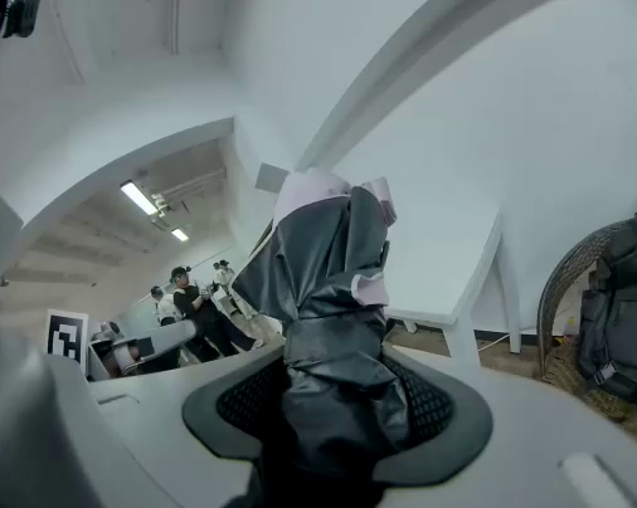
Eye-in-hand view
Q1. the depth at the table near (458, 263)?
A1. 41.4 centimetres.

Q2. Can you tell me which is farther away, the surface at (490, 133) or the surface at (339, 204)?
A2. The surface at (490, 133).

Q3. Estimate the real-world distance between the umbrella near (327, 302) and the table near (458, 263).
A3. 48.0 centimetres.

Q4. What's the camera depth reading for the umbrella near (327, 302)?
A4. 9.0 centimetres.

